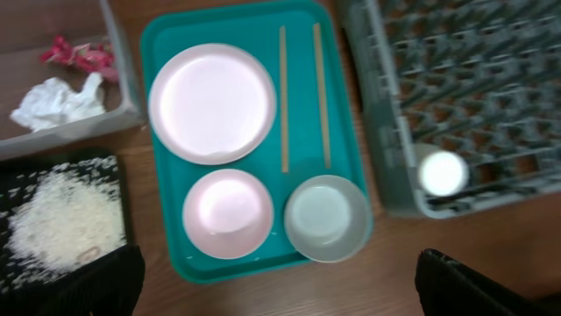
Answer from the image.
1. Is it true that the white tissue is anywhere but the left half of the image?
no
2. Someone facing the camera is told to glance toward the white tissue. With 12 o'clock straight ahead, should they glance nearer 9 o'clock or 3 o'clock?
3 o'clock
